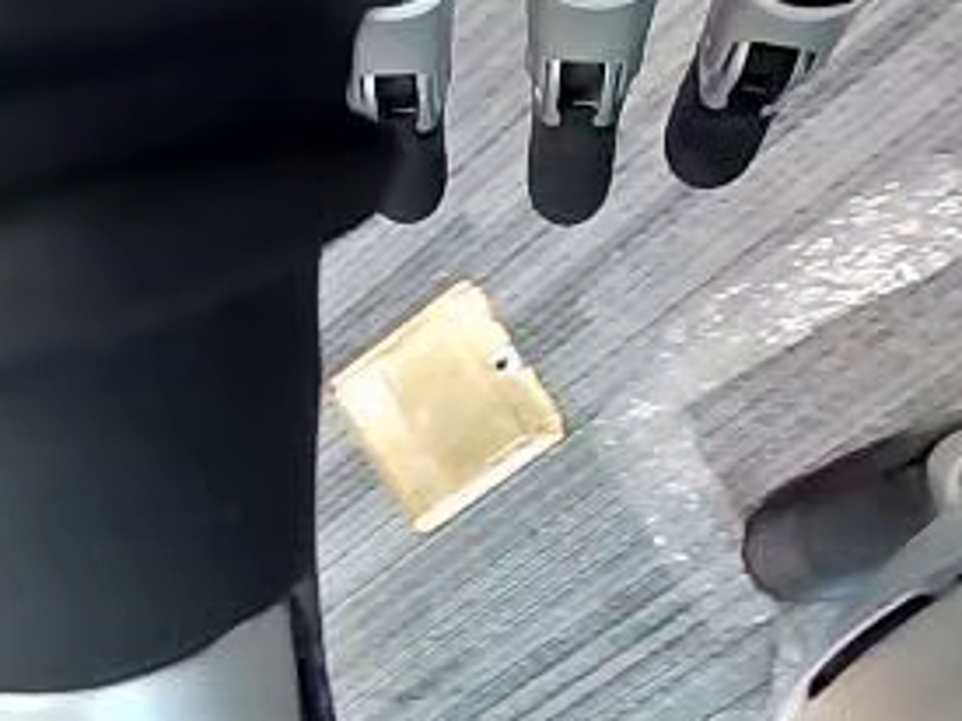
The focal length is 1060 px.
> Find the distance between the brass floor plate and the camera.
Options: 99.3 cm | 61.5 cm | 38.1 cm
61.5 cm
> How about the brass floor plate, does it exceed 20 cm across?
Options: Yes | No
No
